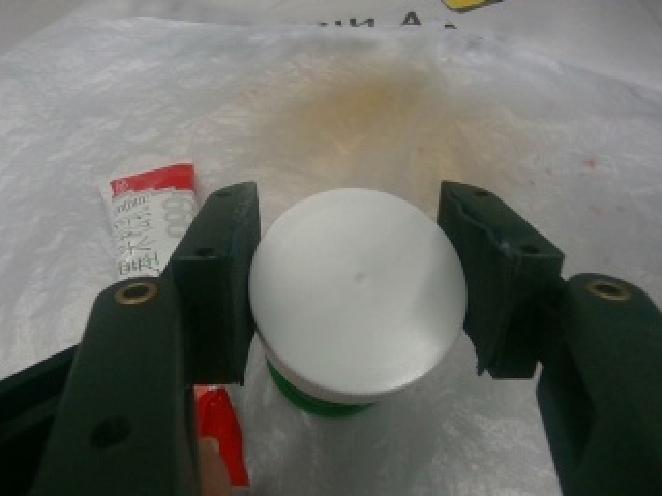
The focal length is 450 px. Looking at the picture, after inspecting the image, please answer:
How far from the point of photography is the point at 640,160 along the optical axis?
0.195m

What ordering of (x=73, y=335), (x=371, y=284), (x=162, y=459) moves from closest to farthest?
(x=162, y=459), (x=371, y=284), (x=73, y=335)

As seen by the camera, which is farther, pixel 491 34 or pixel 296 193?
pixel 491 34

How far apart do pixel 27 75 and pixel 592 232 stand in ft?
0.777

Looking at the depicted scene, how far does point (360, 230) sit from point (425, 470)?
0.073 meters

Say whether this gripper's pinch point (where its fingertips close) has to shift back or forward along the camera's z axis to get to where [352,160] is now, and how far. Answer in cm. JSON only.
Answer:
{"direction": "forward", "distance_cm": 7.2}

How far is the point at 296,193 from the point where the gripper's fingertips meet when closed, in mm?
63

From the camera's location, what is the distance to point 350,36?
230 mm

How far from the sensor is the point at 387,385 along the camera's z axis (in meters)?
0.072

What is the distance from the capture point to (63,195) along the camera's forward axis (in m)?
0.155

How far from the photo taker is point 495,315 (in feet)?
0.253

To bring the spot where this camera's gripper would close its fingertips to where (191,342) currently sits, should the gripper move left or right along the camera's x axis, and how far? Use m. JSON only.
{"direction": "left", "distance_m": 0.027}

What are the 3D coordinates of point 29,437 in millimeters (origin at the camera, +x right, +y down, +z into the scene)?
(-42, 26, 62)

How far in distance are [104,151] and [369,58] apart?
5.13 inches

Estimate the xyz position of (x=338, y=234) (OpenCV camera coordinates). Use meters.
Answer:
(0.001, -0.002, 0.078)

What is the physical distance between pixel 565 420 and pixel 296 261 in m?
0.049

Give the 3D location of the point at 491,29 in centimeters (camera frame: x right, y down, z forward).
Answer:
(8.7, -11.8, 24.3)

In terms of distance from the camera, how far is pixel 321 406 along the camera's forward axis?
4.65 inches

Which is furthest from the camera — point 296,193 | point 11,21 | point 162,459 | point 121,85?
point 11,21

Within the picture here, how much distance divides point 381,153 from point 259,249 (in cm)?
11.2

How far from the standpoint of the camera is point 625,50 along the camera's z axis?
0.247 meters

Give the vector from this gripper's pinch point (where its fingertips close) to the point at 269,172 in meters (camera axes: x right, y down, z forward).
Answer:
(-0.027, -0.024, 0.064)

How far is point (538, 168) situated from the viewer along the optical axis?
0.610ft

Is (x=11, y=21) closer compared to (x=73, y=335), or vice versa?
(x=73, y=335)

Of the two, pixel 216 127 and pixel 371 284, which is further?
pixel 216 127

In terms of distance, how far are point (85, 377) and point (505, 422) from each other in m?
0.110

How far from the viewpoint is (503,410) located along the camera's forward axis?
4.98 inches
